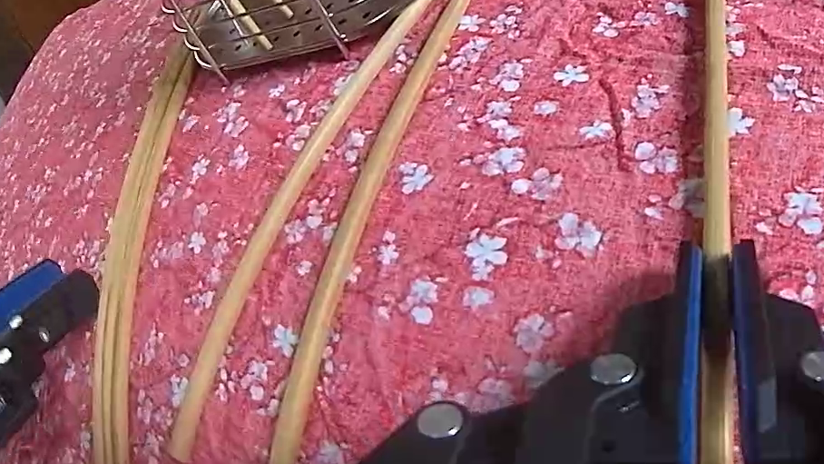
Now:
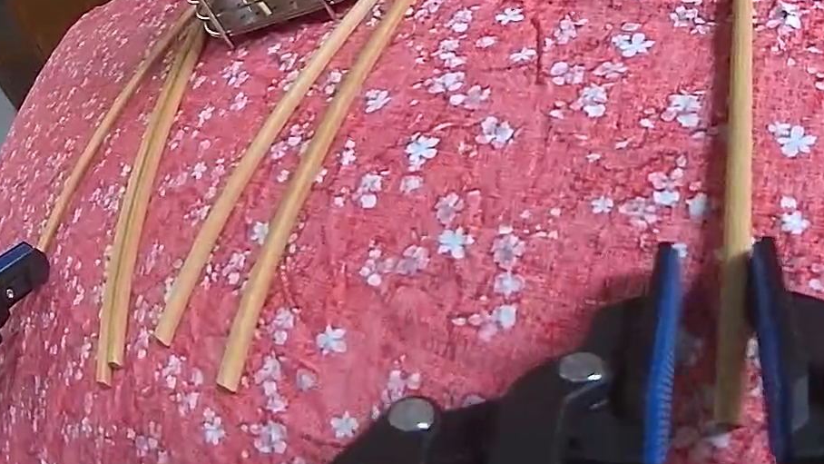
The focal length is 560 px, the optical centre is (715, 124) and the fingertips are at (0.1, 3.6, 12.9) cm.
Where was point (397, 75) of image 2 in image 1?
[438, 145]
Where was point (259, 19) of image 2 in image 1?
[259, 53]
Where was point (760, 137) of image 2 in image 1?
out of view
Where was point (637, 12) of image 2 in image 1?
[727, 79]
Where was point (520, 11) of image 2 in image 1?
[584, 69]
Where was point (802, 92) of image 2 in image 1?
out of view
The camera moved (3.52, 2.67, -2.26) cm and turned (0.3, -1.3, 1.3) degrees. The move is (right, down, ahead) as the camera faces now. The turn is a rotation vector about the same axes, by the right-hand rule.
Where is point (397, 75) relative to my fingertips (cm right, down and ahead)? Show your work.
Match in image 1: (438, 145)
Lens distortion: too large to triangulate
Estimated depth ~ 18.0 cm
Right of the camera ~ -11.6 cm
Down from the camera ~ -1.8 cm
Offset = (right, down, depth) - fingertips = (-11.6, -1.8, 18.0) - (0.1, 3.6, 12.9) = (-11.7, -5.4, 5.1) cm
Would the fingertips close on that exact spot? no
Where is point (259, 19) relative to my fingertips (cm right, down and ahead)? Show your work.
Match in image 1: (259, 53)
Lens distortion: too large to triangulate
Estimated depth ~ 20.0 cm
Right of the camera ~ -22.1 cm
Down from the camera ~ -5.1 cm
Offset = (right, down, depth) - fingertips = (-22.1, -5.1, 20.0) - (0.1, 3.6, 12.9) = (-22.2, -8.7, 7.1) cm
Would the fingertips close on that exact spot? no
